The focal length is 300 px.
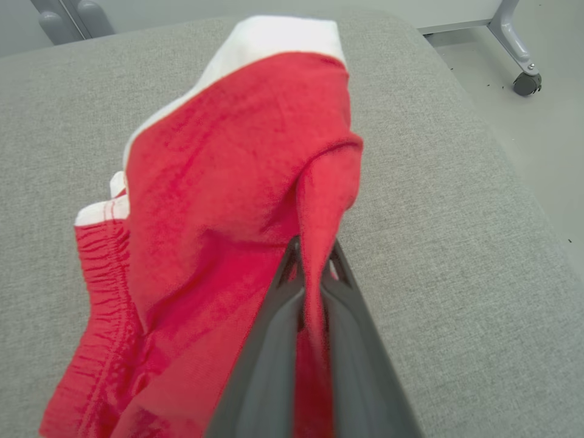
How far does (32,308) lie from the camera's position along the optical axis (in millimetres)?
159

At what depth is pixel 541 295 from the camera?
0.175 m

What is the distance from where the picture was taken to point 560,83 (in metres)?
0.764

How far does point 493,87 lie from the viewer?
0.756 meters

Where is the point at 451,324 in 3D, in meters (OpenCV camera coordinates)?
(0.090, 0.060, 0.166)

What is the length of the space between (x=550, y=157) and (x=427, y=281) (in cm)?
73.7

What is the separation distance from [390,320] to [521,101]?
2.827 feet

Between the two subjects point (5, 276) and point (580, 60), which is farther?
point (580, 60)

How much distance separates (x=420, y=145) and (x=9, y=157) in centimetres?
28.4

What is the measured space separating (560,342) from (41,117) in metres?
0.369

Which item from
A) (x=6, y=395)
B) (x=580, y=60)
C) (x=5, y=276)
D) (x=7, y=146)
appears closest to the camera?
(x=6, y=395)

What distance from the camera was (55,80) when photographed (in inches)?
9.20

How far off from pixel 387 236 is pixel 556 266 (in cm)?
11.3

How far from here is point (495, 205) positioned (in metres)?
0.201

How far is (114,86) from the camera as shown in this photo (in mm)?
228

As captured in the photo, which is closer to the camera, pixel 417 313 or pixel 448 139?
pixel 417 313

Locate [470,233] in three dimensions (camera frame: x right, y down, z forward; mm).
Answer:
(116, 9, 190)

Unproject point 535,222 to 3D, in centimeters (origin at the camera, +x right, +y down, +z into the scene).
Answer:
(16.7, 0.3, 19.7)

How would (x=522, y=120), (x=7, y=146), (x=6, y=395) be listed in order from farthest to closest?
1. (x=522, y=120)
2. (x=7, y=146)
3. (x=6, y=395)

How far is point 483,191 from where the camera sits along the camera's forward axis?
0.206m

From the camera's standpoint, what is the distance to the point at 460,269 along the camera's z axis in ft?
0.589

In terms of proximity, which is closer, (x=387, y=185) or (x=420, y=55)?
(x=387, y=185)

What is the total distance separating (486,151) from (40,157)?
31.8 cm
